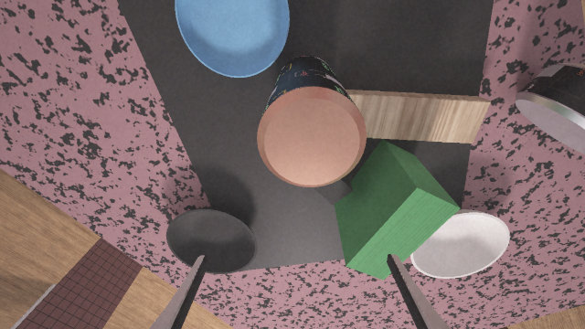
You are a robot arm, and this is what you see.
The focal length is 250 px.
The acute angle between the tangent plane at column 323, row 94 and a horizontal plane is 44°.
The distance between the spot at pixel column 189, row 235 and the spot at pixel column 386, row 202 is 25.0 cm.
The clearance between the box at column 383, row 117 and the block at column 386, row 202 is 0.8 cm.
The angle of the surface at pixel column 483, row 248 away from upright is 38°.
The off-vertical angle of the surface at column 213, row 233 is 90°.
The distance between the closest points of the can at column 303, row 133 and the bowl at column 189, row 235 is 13.4 cm.
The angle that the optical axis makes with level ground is 61°.
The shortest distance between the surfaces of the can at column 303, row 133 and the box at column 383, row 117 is 0.5 cm.
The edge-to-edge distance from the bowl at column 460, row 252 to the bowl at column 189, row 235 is 18.3 cm.
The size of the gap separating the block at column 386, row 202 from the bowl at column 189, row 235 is 9.9 cm.
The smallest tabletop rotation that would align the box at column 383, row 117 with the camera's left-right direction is 3°.
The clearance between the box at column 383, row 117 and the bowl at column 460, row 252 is 7.7 cm.
